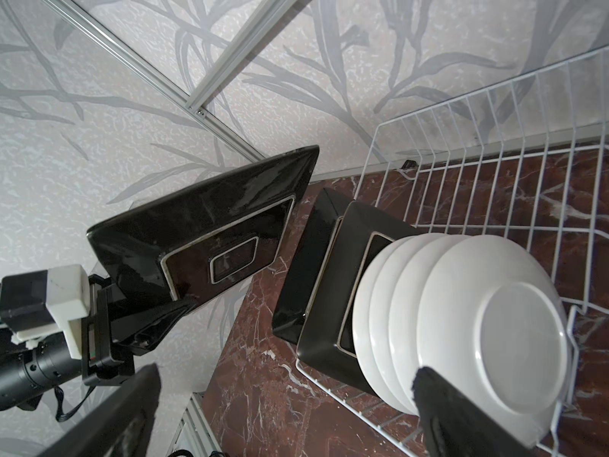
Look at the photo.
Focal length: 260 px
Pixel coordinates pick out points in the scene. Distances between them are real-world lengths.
the spot at pixel x=23, y=94 to the spot at pixel x=188, y=249 dist: 67.1cm
the spot at pixel x=359, y=89 depth (from camera): 50.5cm
black square plate (x, y): x=211, y=221
